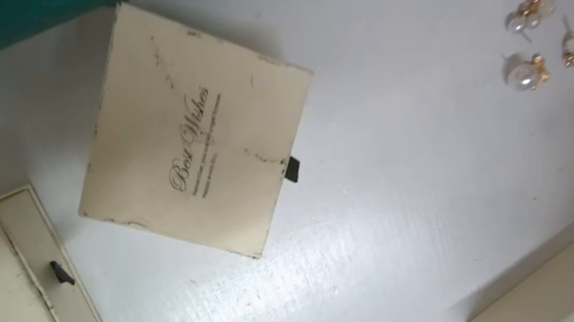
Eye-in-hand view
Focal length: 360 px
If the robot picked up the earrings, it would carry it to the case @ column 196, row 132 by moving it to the left in the frame.
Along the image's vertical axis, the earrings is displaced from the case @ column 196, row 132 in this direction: up.
